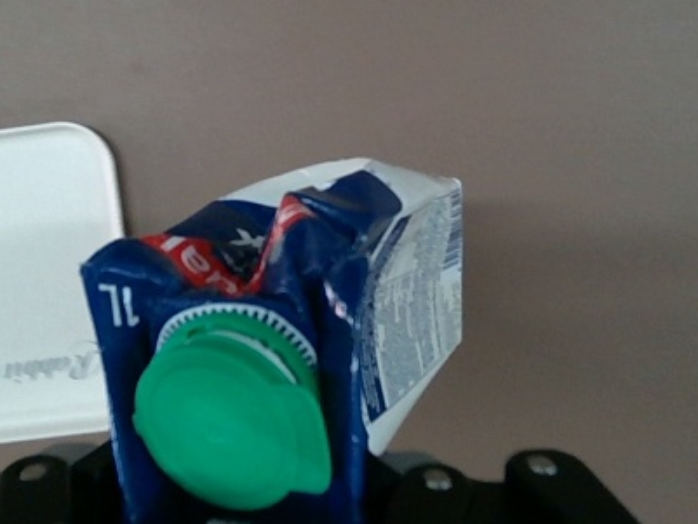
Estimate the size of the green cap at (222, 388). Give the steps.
Real size ≈ 3.3 cm
Opposite edges: (207, 314), (246, 508)
Apparent size = sqrt((246 - 207)^2 + (508 - 314)^2) = 198 px
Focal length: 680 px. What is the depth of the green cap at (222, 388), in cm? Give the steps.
Distance = focal length * real size / apparent size = 680 * 3.3 / 198 = 11.3 cm
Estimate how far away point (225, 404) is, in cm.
10.8
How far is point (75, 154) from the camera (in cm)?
47.4
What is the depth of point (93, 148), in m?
0.474
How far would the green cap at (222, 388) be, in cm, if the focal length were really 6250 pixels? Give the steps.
Distance = focal length * real size / apparent size = 6250 * 3.3 / 198 = 104.2 cm
